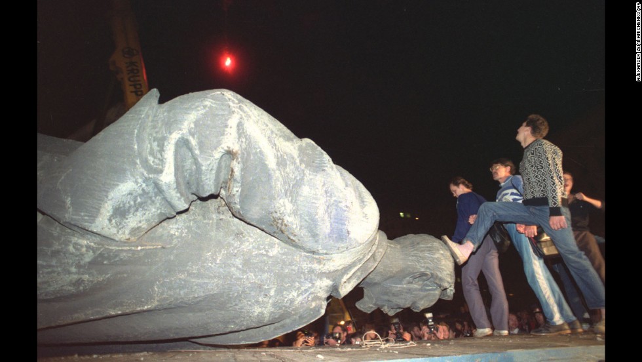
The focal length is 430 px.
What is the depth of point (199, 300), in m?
2.047
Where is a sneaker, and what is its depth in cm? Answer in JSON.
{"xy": [552, 330], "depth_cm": 353.5}
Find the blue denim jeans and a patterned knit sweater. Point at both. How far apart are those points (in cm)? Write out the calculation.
Blue denim jeans: at (557, 237), depth ~ 331.7 cm
Patterned knit sweater: at (543, 176), depth ~ 332.6 cm
Gap in the image plane ~ 48.3 cm
Depth gap = 332.6 - 331.7 = 0.9 cm
Distance = sqrt(gap in the image plane**2 + depth gap**2) = sqrt(48.3**2 + 0.9**2) = 48.3 cm
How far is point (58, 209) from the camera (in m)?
1.771
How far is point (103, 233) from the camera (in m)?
1.807
